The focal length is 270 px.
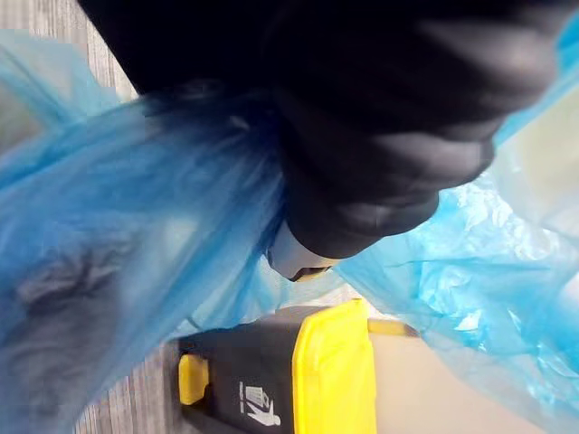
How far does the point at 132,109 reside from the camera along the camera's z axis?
0.311ft

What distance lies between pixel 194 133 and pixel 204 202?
2.4 centimetres

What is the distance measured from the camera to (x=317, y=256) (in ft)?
0.28

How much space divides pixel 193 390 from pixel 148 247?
2.316ft

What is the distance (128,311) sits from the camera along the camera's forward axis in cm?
10.8

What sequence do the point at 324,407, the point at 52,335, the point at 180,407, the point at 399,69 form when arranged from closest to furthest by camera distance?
the point at 399,69 < the point at 52,335 < the point at 324,407 < the point at 180,407

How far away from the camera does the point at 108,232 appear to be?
0.10 m

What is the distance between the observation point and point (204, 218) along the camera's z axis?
0.10 metres

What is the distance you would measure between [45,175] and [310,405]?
47.5 cm

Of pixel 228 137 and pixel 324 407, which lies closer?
pixel 228 137

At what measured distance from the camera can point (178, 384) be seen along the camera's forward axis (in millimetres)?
683

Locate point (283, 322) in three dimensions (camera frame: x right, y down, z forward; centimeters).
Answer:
(-2.2, 18.8, 52.8)

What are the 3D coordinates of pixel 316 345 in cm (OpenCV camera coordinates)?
(3.6, 20.5, 46.4)

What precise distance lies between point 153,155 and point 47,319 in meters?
0.09

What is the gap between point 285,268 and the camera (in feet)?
0.35

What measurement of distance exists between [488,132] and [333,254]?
4.8 cm

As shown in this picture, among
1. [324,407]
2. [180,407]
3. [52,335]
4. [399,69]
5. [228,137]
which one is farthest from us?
[180,407]

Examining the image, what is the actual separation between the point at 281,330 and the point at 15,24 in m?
0.74

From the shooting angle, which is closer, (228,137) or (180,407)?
(228,137)

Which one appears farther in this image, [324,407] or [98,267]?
[324,407]

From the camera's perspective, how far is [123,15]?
0.07m

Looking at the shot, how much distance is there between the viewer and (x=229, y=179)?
0.09 metres

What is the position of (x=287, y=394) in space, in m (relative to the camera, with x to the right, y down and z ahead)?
(-0.013, 0.293, 0.470)
